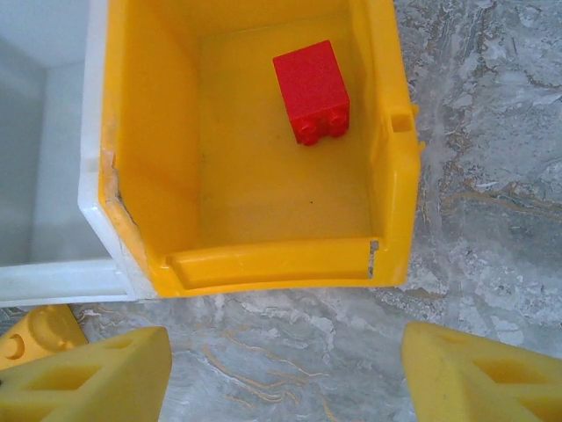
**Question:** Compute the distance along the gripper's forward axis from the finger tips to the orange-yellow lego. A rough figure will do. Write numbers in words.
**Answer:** Seven centimetres

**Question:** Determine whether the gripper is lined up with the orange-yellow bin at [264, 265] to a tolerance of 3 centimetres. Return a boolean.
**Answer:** True

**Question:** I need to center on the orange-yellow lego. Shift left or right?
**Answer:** Left

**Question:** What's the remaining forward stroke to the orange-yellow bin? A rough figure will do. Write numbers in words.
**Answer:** Six centimetres

